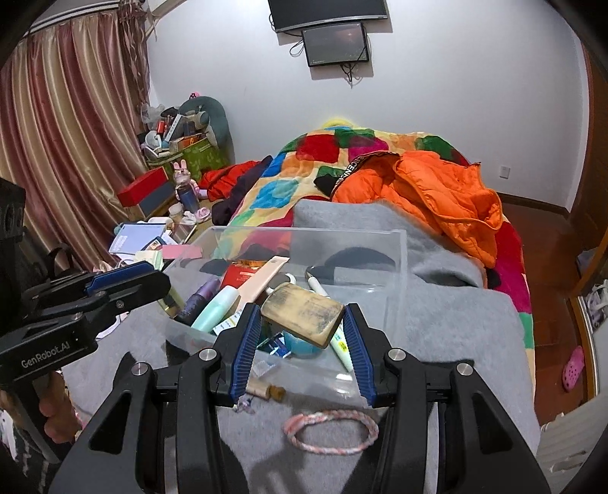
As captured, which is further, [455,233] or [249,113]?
[249,113]

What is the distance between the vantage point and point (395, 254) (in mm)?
240

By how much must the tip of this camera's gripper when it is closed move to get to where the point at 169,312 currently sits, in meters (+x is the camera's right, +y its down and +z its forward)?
(-0.091, 0.006, 0.012)

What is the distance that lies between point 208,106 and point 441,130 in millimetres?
1750

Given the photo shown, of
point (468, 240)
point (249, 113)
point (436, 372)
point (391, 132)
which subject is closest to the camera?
point (436, 372)

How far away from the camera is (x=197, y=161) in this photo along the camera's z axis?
151.3cm

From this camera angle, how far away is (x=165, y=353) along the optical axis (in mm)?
232

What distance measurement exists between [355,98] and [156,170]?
1324mm

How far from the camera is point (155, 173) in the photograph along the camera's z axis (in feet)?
3.476

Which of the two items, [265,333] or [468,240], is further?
[468,240]

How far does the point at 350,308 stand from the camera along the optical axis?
109 millimetres

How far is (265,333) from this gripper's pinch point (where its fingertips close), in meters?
0.109

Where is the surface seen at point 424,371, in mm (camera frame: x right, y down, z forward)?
(43, 41, 64)

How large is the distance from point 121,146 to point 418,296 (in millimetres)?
2069

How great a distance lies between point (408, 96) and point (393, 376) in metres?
1.674

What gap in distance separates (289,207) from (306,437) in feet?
1.766

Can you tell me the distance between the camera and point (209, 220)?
1023mm

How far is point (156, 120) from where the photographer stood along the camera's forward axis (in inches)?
60.81

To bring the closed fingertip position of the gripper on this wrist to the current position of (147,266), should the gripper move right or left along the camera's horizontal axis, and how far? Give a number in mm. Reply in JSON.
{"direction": "left", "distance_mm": 120}

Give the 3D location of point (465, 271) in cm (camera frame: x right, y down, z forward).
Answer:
(26.2, 3.0, 30.2)

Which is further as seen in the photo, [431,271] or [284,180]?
[284,180]

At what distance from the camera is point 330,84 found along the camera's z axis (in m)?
1.282

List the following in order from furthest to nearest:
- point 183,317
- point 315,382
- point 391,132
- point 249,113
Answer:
point 249,113, point 391,132, point 183,317, point 315,382

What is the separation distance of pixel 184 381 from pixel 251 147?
6.464 feet

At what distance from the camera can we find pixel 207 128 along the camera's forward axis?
5.139 ft

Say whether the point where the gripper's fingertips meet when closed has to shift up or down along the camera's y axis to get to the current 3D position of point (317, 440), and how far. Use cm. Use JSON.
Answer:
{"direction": "down", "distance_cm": 11.5}

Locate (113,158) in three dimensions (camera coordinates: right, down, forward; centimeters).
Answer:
(-146.1, -73.6, 130.2)
